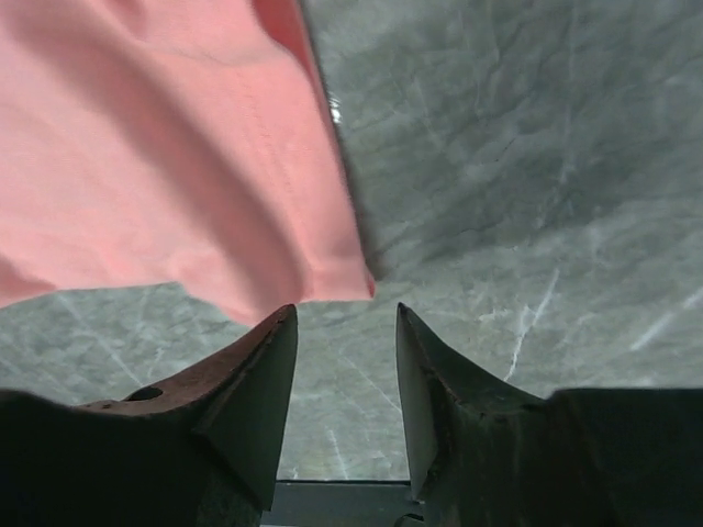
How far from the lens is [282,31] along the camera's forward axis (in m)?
0.107

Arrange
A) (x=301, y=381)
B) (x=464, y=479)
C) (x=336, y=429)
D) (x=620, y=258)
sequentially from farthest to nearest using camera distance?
1. (x=336, y=429)
2. (x=301, y=381)
3. (x=620, y=258)
4. (x=464, y=479)

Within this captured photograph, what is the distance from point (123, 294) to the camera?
21.3 centimetres

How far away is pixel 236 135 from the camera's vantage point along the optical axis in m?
0.136

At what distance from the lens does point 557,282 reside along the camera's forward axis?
0.157 m

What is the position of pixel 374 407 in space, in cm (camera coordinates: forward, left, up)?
(25.1, -0.8, -8.5)

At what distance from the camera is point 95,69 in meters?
0.120

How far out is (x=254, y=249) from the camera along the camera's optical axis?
0.507ft

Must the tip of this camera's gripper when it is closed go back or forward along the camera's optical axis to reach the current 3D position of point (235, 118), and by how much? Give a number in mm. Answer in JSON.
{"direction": "back", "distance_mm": 18}

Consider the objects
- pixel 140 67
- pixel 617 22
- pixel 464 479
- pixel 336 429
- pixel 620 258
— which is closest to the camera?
pixel 464 479

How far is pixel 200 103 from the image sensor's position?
131mm

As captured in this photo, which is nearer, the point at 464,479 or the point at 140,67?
the point at 464,479

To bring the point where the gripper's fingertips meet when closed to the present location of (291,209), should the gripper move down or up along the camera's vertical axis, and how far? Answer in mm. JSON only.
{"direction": "up", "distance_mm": 37}

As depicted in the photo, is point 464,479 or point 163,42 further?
point 163,42

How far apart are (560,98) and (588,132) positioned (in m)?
0.013

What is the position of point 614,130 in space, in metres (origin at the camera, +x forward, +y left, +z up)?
(0.115, -0.068, 0.035)

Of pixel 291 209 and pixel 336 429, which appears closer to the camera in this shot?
pixel 291 209

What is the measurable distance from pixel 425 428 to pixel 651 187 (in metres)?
0.100

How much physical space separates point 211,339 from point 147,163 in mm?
120

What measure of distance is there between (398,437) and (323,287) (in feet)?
0.491

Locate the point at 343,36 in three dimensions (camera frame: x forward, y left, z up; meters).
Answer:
(0.110, 0.004, 0.058)

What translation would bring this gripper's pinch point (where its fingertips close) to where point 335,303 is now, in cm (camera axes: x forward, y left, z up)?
(3.9, 0.5, 0.0)

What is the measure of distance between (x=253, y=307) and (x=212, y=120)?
0.067 m

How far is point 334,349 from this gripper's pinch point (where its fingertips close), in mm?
70

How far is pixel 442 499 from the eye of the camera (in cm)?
7.2

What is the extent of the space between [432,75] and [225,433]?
0.097m

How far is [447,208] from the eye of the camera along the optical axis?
14.2cm
